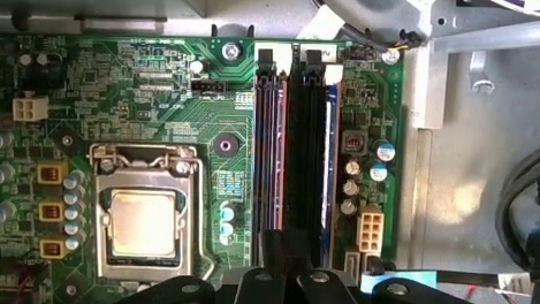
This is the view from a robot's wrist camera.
Which way should the camera turn, left or right, for the processor socket at column 143, row 215 to still be visible after whatever is at the centre of the current view has left the frame?
left

One statement says the motherboard at column 63, row 173 is right of the image centre; another says it is left. Which should be rejected, the second or the first?
the first

